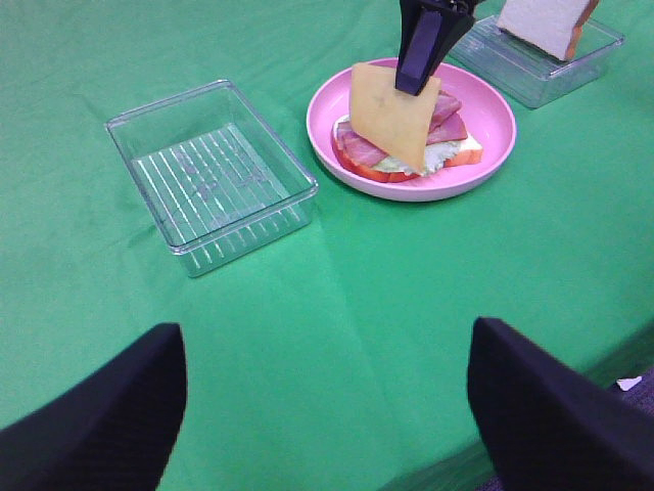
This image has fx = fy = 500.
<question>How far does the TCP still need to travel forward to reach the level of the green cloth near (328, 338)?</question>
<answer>0.23 m</answer>
